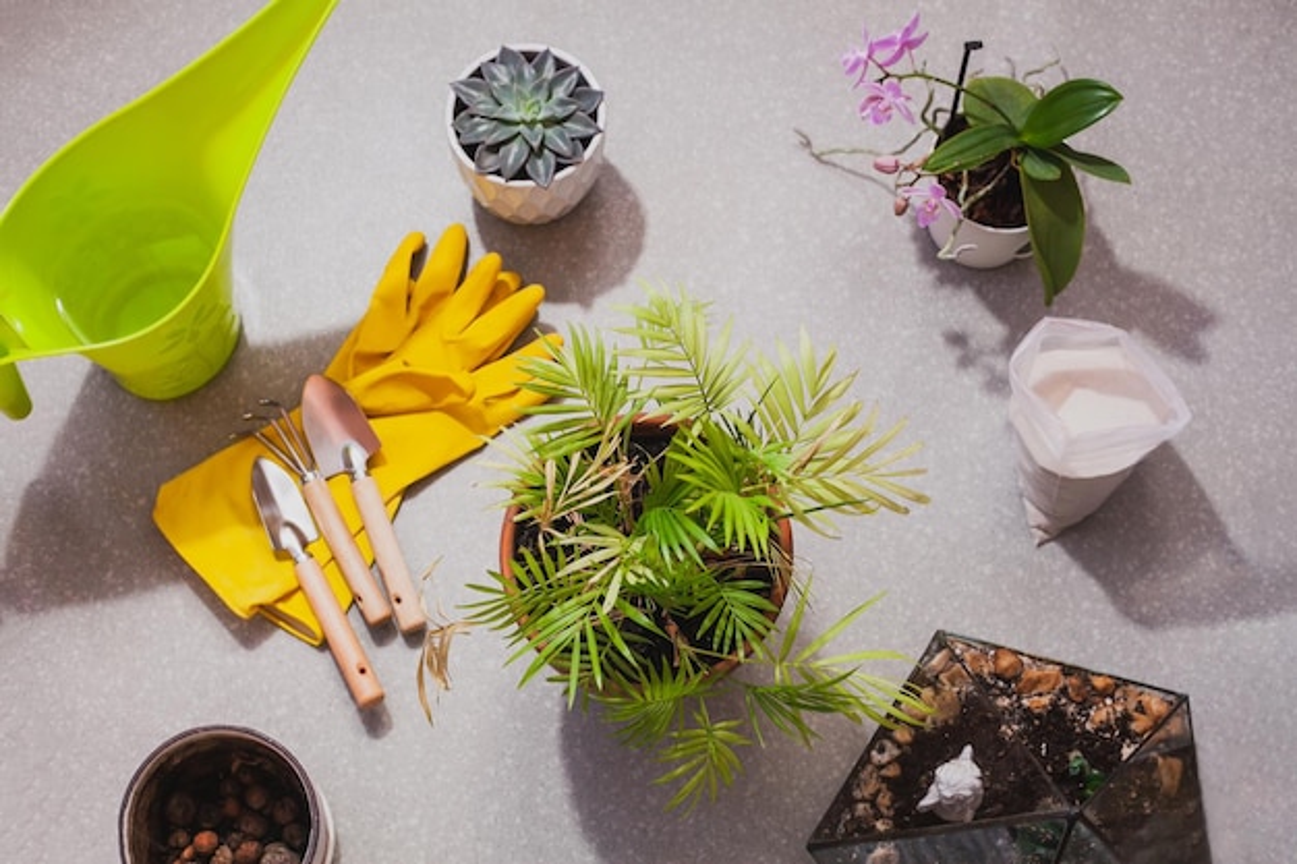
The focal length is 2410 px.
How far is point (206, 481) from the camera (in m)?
1.60
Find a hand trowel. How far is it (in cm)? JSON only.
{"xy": [351, 458], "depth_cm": 158.5}
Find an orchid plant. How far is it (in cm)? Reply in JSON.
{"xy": [987, 146], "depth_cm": 153.2}
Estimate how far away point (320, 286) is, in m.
1.65
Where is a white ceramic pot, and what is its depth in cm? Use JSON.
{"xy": [527, 191], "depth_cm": 158.8}
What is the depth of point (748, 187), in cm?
167.3
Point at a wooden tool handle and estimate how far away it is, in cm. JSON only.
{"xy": [388, 556], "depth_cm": 156.6}
